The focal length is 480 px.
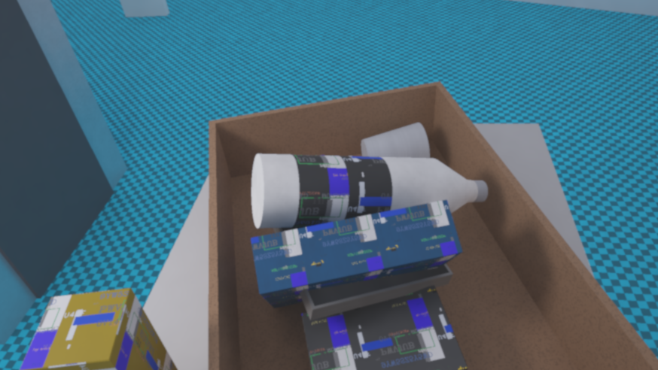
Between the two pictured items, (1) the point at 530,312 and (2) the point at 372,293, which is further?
(1) the point at 530,312

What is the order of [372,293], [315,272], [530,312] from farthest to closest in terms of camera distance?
[530,312], [372,293], [315,272]

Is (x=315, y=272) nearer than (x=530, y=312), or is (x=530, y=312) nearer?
(x=315, y=272)

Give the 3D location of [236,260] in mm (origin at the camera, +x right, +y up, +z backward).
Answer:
(-137, -112, -710)

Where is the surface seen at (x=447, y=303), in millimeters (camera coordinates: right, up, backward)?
(155, -155, -623)

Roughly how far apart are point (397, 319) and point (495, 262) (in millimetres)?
209

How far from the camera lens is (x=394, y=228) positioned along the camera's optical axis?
0.507 meters

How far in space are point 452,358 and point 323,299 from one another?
14.9 cm

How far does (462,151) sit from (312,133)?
25.6 centimetres

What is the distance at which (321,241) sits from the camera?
0.500m

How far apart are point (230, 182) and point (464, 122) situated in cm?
40.8

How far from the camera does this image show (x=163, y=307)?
66.0cm

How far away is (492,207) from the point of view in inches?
26.98

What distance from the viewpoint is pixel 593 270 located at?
1441 mm

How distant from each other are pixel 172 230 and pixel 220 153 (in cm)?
105.1

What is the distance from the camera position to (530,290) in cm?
61.8

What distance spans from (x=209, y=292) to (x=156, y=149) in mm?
1750

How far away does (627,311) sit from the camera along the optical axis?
4.351ft

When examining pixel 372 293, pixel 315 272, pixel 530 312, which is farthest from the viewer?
pixel 530 312

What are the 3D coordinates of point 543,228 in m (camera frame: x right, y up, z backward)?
(0.250, -0.051, -0.556)

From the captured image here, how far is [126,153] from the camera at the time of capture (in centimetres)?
212.2

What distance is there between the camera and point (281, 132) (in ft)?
2.694
